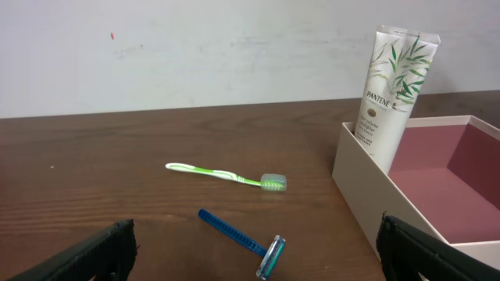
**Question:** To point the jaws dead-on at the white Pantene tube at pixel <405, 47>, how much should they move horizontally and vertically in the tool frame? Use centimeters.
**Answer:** 15.5 cm right, then 4.6 cm up

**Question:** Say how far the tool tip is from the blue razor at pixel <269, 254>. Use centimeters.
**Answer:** 18.4 cm

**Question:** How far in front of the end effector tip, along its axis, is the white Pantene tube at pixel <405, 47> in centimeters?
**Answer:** 20.0 cm

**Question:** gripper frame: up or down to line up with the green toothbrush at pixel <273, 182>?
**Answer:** down

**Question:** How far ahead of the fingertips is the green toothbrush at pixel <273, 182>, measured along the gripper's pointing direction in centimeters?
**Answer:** 22.3 cm

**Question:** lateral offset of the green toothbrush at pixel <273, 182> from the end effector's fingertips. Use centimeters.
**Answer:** 3.1 cm right

